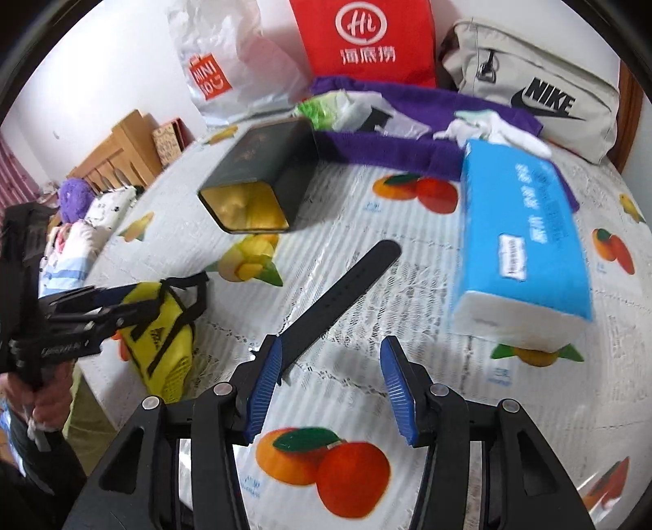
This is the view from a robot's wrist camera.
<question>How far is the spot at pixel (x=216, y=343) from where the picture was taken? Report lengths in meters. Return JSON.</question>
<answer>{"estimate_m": 0.174}</answer>
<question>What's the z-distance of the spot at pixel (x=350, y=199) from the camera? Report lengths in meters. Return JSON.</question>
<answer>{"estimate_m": 0.231}</answer>
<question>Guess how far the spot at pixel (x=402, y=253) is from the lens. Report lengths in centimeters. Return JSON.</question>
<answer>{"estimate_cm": 18.8}</answer>
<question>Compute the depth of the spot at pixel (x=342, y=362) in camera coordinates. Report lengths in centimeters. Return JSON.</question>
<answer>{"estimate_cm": 15.2}</answer>
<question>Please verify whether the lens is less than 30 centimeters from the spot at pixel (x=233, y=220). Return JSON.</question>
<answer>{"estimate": true}</answer>
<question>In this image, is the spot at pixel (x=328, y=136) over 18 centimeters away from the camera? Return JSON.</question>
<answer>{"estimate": true}</answer>
